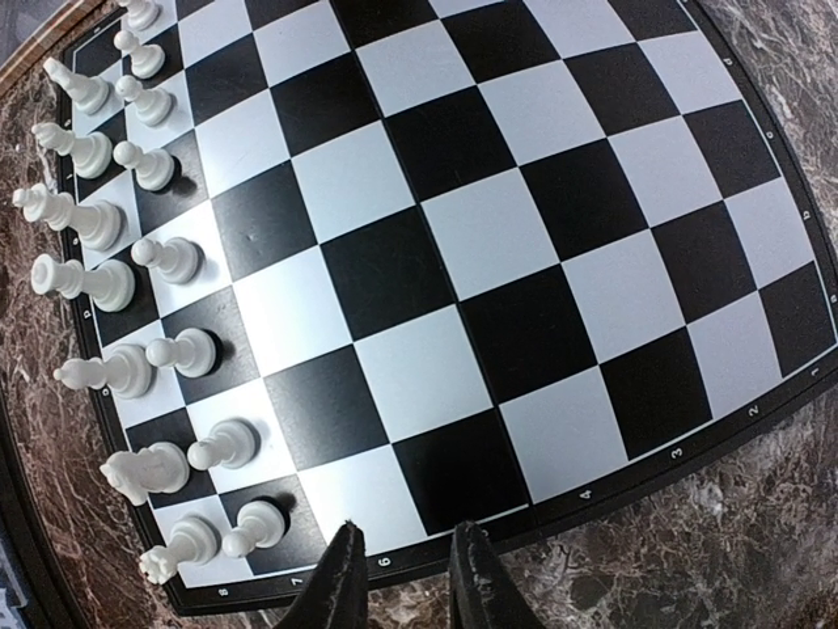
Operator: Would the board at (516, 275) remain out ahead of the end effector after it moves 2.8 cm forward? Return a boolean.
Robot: True
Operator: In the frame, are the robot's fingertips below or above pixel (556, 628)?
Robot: Above
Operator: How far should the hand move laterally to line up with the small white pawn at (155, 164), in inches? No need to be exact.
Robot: 4 left
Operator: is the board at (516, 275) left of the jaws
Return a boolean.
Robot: False
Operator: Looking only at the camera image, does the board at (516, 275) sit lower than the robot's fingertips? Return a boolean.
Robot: False
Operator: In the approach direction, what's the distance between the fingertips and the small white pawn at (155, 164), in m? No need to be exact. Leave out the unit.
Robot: 0.08
